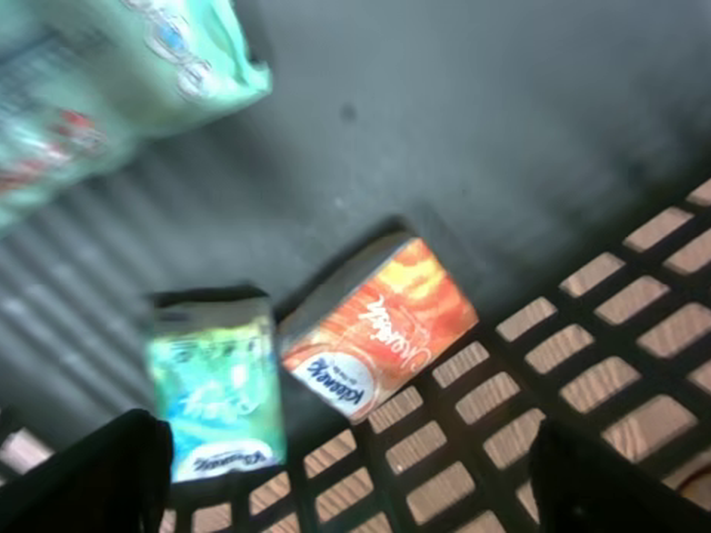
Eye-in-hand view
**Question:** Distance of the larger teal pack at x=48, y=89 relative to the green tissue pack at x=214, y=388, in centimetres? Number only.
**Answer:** 11.9

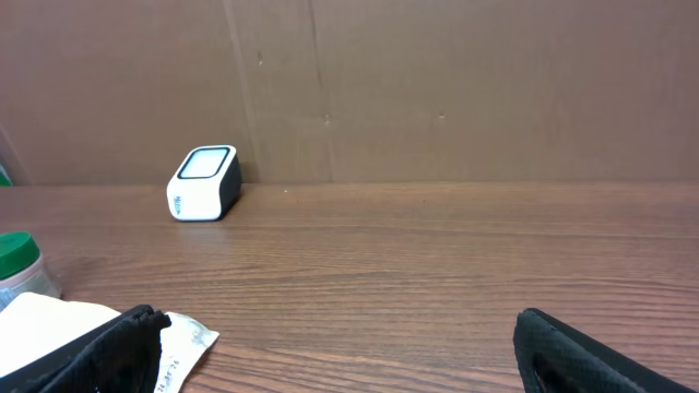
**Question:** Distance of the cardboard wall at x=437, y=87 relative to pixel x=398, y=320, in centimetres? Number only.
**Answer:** 37.6

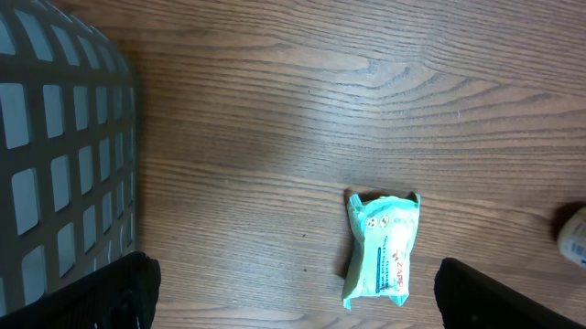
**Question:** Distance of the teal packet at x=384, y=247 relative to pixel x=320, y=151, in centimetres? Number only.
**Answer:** 11.5

